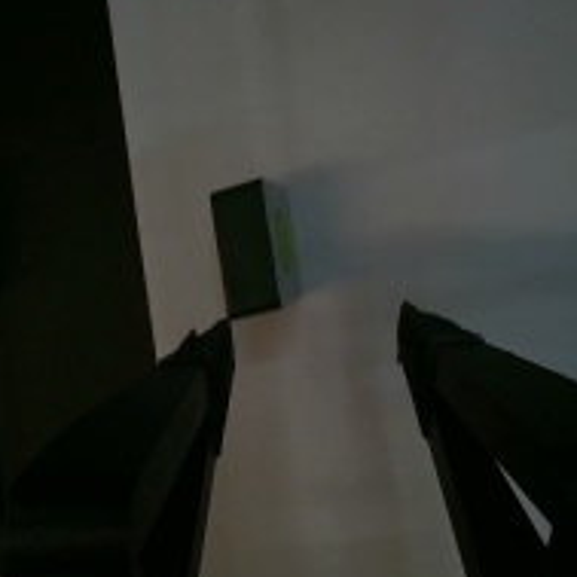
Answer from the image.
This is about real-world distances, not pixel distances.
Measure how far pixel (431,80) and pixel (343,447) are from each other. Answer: Looks like 4.8 inches.
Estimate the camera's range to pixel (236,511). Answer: Pixel (236,511) sits about 8.7 inches away.
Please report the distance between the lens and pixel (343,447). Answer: Around 8.2 inches.
